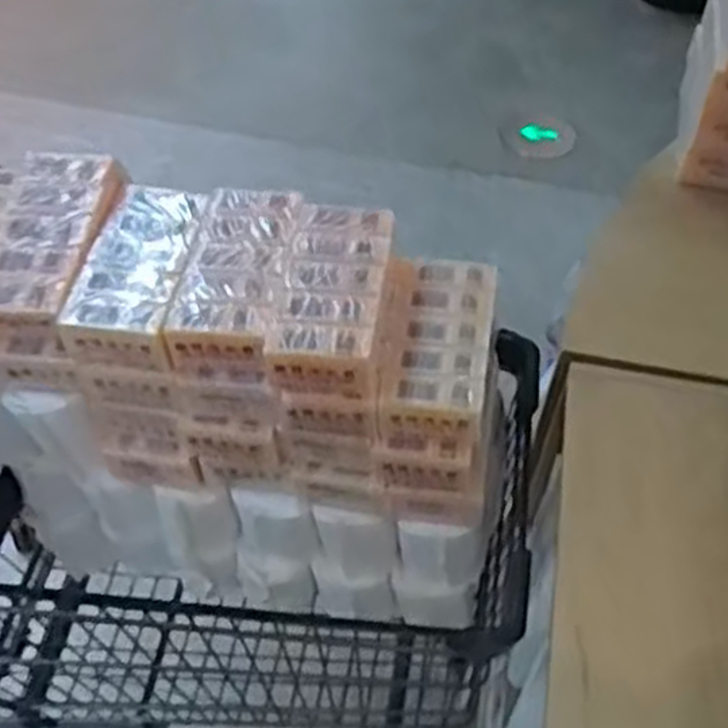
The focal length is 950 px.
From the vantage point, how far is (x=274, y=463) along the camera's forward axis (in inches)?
34.36

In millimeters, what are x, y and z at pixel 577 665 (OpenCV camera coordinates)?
(168, 236, 754)

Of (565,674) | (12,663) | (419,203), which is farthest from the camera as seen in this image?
(419,203)

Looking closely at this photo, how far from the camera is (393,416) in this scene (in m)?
0.795

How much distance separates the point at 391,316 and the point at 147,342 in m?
0.204

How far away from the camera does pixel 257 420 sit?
83.5 centimetres

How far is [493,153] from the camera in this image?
2.209m

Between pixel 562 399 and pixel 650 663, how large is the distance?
26.0 centimetres

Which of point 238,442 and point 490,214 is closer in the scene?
point 238,442

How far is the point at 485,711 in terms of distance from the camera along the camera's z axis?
934 millimetres

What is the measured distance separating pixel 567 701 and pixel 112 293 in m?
0.490

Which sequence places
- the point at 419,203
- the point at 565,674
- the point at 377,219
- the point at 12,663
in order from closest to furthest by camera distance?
the point at 565,674 < the point at 377,219 < the point at 12,663 < the point at 419,203

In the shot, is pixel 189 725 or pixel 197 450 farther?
pixel 189 725

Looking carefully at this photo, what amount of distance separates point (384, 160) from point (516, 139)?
333 millimetres

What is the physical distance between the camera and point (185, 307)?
786 millimetres

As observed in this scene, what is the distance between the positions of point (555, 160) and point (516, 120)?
149 millimetres

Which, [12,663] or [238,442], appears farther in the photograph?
[12,663]

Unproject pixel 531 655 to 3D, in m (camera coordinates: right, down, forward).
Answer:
(0.155, 0.269, 0.890)

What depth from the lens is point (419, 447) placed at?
2.706 ft

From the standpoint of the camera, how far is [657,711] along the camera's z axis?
2.384ft

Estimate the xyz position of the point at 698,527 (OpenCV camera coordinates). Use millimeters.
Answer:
(287, 140, 808)

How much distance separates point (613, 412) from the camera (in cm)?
87.4

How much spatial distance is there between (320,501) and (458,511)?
5.11 inches
